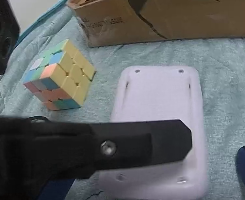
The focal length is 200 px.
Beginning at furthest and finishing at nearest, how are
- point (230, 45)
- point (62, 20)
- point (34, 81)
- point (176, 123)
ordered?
point (62, 20) > point (34, 81) > point (230, 45) > point (176, 123)

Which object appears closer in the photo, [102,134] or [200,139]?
[102,134]

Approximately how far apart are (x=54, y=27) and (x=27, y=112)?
0.26 m

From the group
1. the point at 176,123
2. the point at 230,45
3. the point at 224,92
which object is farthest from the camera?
the point at 230,45

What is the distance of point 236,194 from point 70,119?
173 millimetres

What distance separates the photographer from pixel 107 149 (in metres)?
0.08

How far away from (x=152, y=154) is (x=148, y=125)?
0.01 m

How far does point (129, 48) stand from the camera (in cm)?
23.8

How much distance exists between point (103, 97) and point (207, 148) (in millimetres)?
119

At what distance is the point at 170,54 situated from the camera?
196mm

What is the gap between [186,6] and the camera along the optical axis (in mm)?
160

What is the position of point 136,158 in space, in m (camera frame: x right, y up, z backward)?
(0.005, -0.024, -0.082)

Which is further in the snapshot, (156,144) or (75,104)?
(75,104)

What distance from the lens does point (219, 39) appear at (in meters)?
0.17

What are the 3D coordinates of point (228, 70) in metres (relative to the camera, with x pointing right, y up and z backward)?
(0.086, 0.023, -0.147)

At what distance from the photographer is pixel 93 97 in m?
0.21

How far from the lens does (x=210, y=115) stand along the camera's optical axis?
5.22 inches

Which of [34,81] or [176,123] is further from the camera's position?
[34,81]

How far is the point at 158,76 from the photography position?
0.15 m

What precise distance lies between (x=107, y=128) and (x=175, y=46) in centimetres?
14.9

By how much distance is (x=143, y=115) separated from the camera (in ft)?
0.45

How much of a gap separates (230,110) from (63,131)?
0.366ft

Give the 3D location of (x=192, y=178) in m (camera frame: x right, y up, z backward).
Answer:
(0.038, -0.045, -0.104)
